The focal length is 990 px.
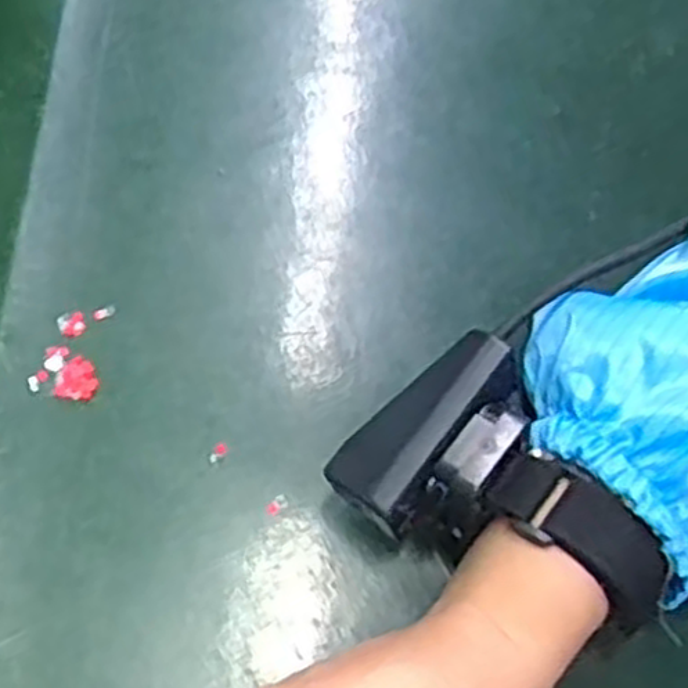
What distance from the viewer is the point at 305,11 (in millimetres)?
437

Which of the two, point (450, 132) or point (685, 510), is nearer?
point (685, 510)

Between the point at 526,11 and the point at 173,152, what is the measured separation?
0.17 m

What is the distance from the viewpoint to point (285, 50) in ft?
1.41

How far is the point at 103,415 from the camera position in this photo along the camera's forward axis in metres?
0.37

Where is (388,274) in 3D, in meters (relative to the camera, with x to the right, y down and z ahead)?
(0.016, -0.027, 0.394)

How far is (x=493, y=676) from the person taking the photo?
0.927 ft

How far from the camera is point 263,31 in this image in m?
0.43

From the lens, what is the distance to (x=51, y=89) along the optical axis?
1.358ft

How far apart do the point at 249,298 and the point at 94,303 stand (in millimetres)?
61

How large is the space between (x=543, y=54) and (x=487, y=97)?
0.110ft

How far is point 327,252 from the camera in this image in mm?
394

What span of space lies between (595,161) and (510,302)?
2.86 inches

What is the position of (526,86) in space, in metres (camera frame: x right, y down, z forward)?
(0.076, -0.110, 0.432)

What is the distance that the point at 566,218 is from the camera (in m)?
0.41

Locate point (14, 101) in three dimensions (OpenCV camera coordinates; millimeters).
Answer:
(-142, -104, 410)

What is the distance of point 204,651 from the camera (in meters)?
0.34

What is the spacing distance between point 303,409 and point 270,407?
13mm

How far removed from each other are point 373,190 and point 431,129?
1.48 inches
